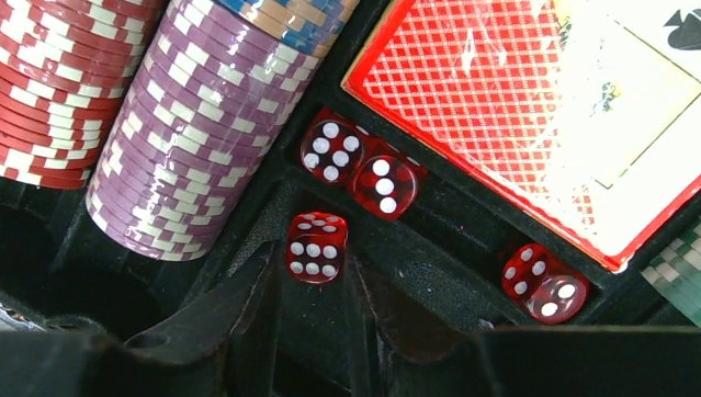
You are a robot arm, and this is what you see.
Depth of pixel (x=0, y=167) from the viewer?
A. 2.6 cm
B. 1.2 cm
C. 12.0 cm
D. 5.6 cm
C
How far does pixel (x=328, y=384) lie from the point of view of this shot?
A. 18.0 cm
B. 10.5 cm
A
Quick one: pixel (x=393, y=295) nearer the lens than pixel (x=78, y=265)?
A. No
B. Yes
B
What's the camera's distance to pixel (x=624, y=181)?
A. 6.6 cm
B. 12.6 cm
C. 3.4 cm
B
20 cm: is pixel (x=206, y=54) farther than that from the camera?
A. Yes
B. No
B
How far away from the viewer does pixel (x=97, y=43) sit?
A. 11.2 cm
B. 7.6 cm
A
